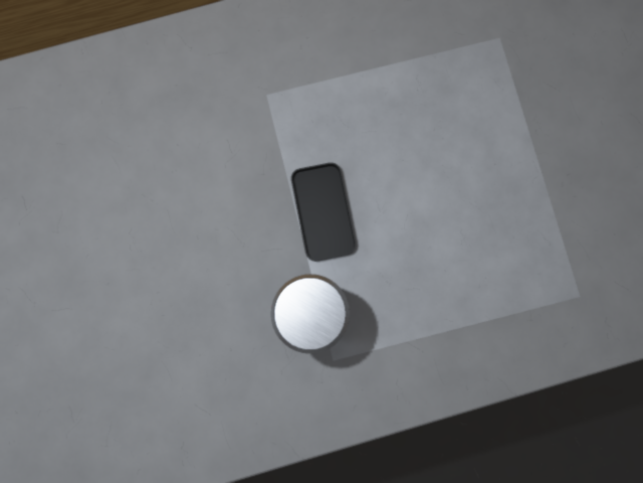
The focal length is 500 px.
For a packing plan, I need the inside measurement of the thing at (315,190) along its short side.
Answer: Approx. 5.2 cm
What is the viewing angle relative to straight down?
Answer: Approx. 7 deg
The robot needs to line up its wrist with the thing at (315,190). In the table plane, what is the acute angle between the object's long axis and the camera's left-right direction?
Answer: Approx. 79 deg
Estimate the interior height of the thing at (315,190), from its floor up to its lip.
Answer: Approx. 1.1 cm
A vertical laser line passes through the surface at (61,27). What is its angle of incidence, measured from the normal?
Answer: Approx. 90 deg
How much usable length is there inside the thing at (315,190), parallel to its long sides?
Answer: Approx. 9.8 cm
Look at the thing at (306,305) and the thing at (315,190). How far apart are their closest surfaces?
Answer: Approx. 1.9 cm
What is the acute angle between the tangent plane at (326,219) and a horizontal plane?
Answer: Approx. 0 deg
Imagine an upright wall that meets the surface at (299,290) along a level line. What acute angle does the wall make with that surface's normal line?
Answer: Approx. 0 deg
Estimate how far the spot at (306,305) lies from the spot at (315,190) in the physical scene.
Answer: Approx. 17.2 cm
